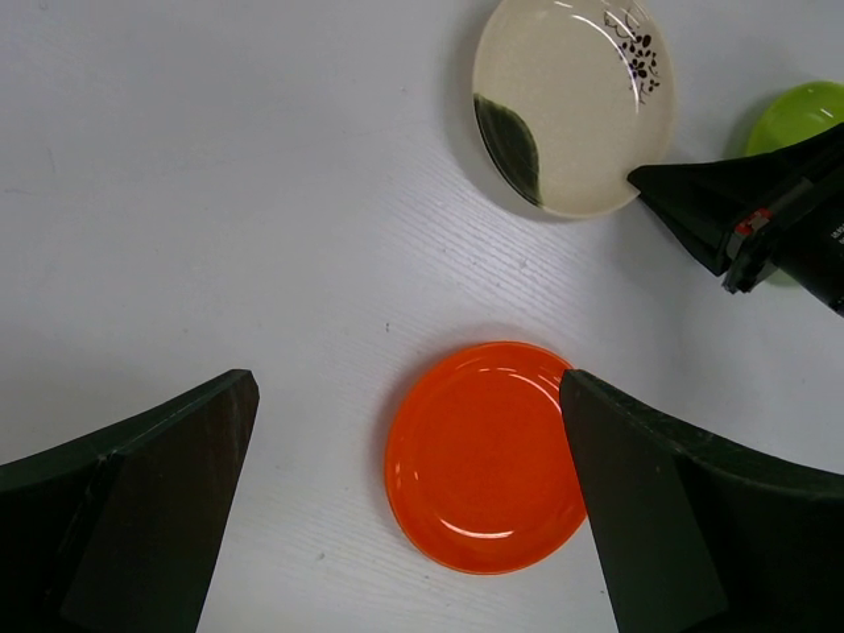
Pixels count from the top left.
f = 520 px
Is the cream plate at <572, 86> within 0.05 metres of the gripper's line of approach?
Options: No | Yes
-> No
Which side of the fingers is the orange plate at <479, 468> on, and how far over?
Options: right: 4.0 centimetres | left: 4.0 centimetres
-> right: 4.0 centimetres
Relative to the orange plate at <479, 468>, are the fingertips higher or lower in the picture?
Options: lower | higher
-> higher
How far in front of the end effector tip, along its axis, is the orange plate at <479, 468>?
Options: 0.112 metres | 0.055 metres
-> 0.055 metres
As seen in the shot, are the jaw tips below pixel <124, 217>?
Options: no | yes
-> yes
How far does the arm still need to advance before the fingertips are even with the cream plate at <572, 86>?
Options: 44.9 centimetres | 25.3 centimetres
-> 25.3 centimetres
